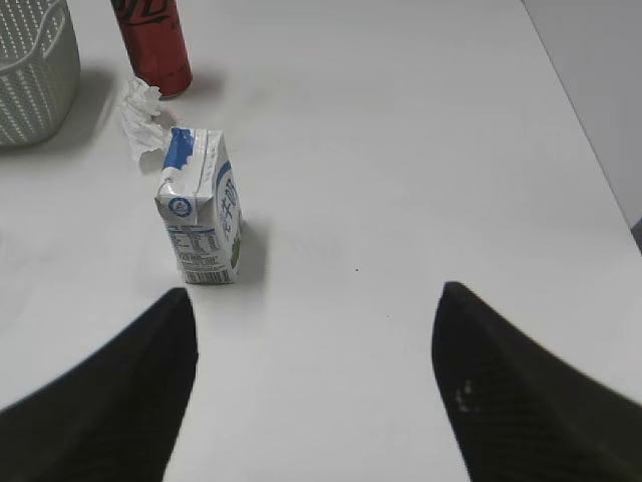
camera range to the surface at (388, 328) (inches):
13.3
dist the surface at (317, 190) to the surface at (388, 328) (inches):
5.4
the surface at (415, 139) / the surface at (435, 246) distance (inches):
5.0
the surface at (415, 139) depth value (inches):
18.2
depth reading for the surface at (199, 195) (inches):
11.1
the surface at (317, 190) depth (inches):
16.5
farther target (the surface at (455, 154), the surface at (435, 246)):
surface at (455, 154)
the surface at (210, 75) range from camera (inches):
20.4
